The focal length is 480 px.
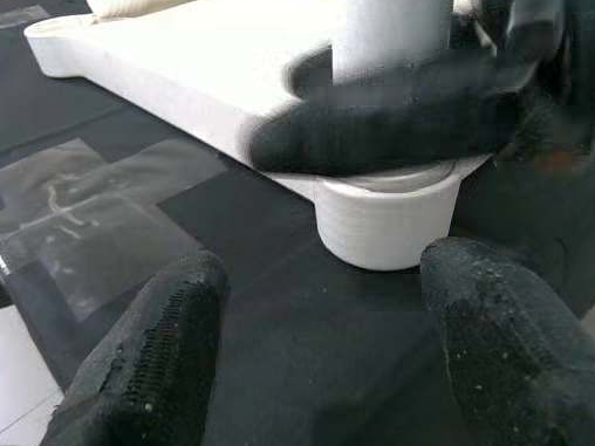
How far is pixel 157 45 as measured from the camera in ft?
0.994

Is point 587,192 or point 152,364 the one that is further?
point 587,192

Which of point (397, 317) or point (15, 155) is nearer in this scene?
point (397, 317)

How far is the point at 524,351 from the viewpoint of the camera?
0.065 metres

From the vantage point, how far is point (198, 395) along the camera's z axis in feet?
0.243

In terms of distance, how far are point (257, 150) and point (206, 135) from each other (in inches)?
4.81

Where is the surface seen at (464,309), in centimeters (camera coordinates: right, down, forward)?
(2.6, 1.4, 7.6)

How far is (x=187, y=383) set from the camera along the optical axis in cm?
6.9

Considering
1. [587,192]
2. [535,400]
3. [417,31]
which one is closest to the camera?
[535,400]

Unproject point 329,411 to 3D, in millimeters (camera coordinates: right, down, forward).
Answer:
(10, 56, 142)

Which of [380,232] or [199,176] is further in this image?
[199,176]

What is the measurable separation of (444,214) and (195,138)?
164 millimetres

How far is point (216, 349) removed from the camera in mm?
88

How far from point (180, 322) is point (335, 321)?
0.100 m

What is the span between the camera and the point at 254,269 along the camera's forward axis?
7.46 inches

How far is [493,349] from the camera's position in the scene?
2.74 inches

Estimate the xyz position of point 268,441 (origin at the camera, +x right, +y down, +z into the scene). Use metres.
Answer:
(-0.008, 0.062, 0.136)

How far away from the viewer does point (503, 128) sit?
0.407ft

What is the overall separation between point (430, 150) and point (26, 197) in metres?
0.211

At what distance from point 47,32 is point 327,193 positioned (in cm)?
30.1

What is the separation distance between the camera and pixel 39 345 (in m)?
0.173

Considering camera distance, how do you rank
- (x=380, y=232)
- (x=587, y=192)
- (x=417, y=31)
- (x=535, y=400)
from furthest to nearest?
(x=587, y=192), (x=380, y=232), (x=417, y=31), (x=535, y=400)
